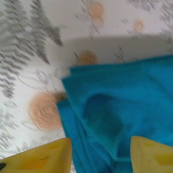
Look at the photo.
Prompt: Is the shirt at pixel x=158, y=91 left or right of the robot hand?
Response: right

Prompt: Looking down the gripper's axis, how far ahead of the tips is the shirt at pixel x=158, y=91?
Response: 5.6 centimeters

